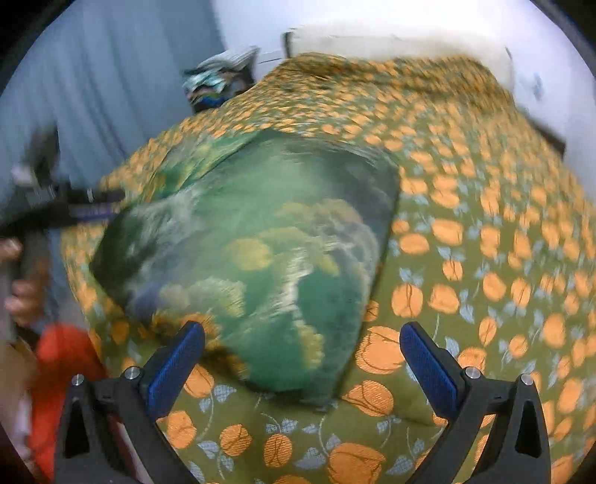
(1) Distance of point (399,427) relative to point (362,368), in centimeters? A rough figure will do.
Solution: 6
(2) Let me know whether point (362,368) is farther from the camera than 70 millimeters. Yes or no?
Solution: Yes.
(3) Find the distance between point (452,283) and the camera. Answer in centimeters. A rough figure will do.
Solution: 19
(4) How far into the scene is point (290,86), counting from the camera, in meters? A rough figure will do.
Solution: 1.05
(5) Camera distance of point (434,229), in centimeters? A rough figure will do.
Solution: 24
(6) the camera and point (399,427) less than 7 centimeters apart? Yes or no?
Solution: No.
